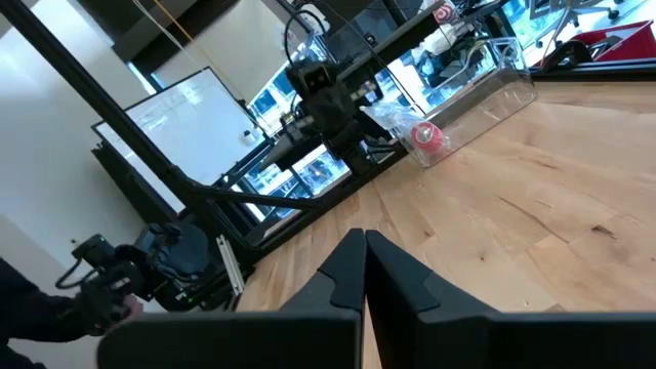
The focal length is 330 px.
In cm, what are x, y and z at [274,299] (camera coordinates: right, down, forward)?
(-10.6, 20.0, 58.4)

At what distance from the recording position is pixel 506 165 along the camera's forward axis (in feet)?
1.491

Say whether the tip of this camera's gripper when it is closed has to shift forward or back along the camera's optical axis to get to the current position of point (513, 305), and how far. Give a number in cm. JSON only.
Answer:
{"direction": "forward", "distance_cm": 16.8}

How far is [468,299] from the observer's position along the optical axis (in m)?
0.063

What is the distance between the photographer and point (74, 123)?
2.883 m

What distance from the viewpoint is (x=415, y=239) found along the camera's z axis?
0.455m

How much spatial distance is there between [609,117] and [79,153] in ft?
11.538

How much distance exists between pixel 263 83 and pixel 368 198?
10.082ft

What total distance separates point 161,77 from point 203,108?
1.176 meters

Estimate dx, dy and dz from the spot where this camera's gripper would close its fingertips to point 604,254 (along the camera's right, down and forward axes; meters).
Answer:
(0.205, 0.036, 0.154)

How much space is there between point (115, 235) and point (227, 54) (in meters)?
1.980

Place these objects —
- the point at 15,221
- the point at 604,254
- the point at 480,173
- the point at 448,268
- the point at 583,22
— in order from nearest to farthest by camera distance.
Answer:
the point at 604,254, the point at 448,268, the point at 480,173, the point at 15,221, the point at 583,22

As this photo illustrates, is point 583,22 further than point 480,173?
Yes

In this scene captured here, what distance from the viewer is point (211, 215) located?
78.1cm

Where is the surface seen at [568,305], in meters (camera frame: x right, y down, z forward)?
(0.177, 0.090, 0.248)

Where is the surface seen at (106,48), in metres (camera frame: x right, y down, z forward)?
(-2.154, -1.298, 3.102)

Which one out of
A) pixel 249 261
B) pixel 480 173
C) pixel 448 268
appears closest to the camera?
pixel 448 268

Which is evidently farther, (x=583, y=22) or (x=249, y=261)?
(x=583, y=22)

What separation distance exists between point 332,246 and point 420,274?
1.793 ft

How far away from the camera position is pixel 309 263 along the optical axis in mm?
616

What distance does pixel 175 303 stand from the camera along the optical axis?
862 millimetres

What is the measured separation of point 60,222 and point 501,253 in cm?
314.8

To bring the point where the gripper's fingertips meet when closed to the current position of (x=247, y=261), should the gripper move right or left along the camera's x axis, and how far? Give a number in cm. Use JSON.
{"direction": "left", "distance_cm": 22.3}

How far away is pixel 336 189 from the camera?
80.9 cm

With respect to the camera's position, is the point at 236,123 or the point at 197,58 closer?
the point at 236,123

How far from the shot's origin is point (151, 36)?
3.216 meters

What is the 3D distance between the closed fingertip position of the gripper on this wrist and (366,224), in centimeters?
48.6
